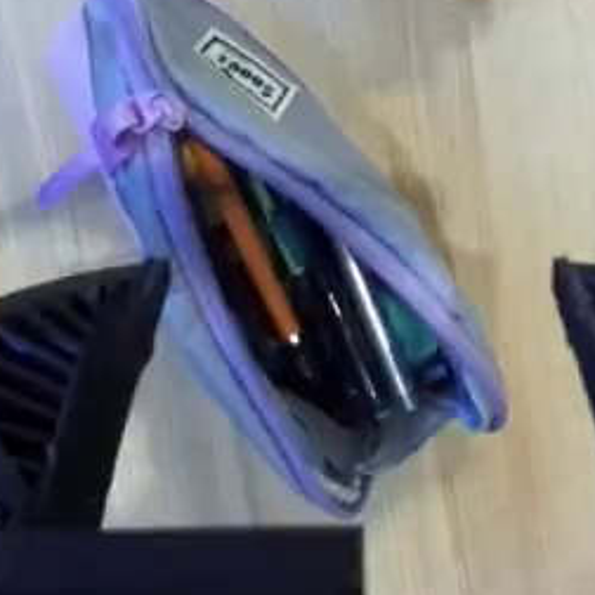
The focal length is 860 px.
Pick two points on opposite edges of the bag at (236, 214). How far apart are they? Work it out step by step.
Actual size ≈ 22.1 cm
Edges: (68, 23), (429, 435)
Size in pixels = sqrt((429 - 68)^2 + (435 - 23)^2) = 548 px
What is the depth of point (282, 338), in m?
0.345
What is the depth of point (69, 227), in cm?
36.2
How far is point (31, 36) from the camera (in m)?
0.351
